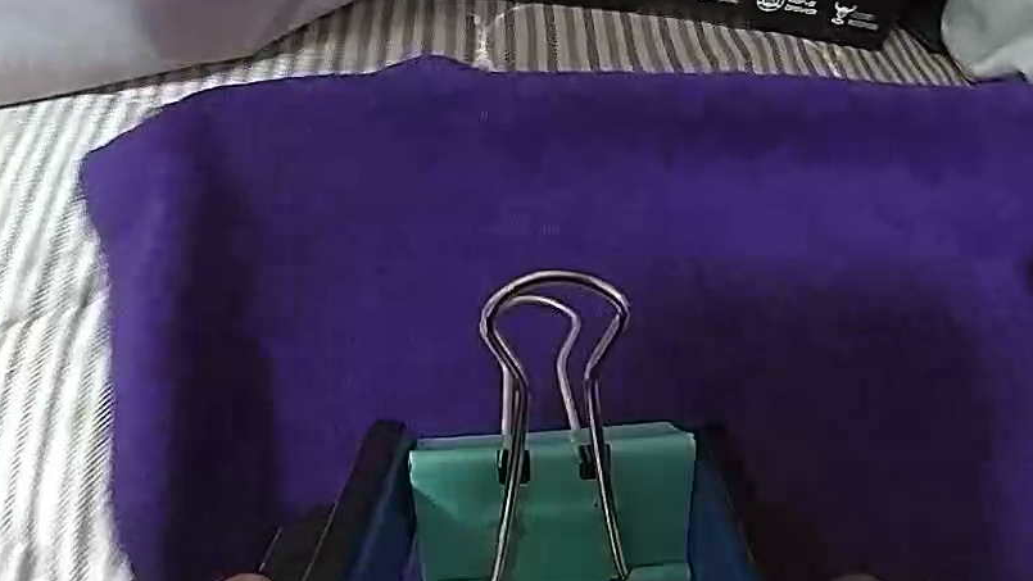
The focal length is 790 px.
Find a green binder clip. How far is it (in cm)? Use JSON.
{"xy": [557, 513], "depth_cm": 10.7}
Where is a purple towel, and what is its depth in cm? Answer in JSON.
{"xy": [828, 258], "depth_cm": 23.9}
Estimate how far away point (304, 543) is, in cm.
8.6
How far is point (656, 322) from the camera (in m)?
0.215
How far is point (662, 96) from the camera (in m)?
0.228
